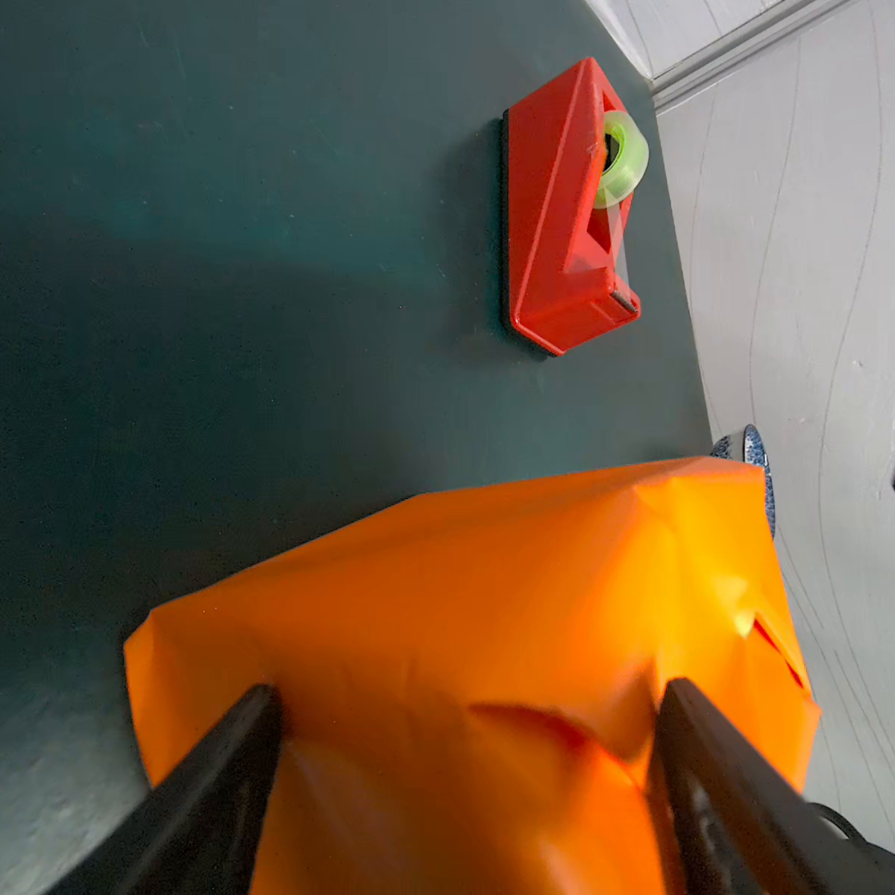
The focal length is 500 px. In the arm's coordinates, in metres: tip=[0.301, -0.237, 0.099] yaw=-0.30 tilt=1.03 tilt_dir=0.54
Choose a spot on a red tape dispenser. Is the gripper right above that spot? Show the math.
Red tape dispenser: pixel (579, 154)
Spot straight below the gripper: (456, 723)
Gap right in the image ≈ 0.159 m
Gap up in the image ≈ 0.242 m
Image right, in the arm's axes = (cos(yaw), sin(yaw)) = (cos(-0.30), sin(-0.30)) = (0.955, -0.296)
Image up, in the arm's axes = (-sin(yaw), cos(yaw)) = (0.296, 0.955)
Move = gap right × image right + gap up × image up = 0.159 × (0.955, -0.296) + 0.242 × (0.296, 0.955) = (0.223, 0.184) m
New position = tip + move = (0.301, -0.237) + (0.223, 0.184) = (0.524, -0.053) m
Length of the move = √(0.223² + 0.184²) = 0.289 m
Lined up (within 0.02 m)? 0.289 ≥ 0.02, so no
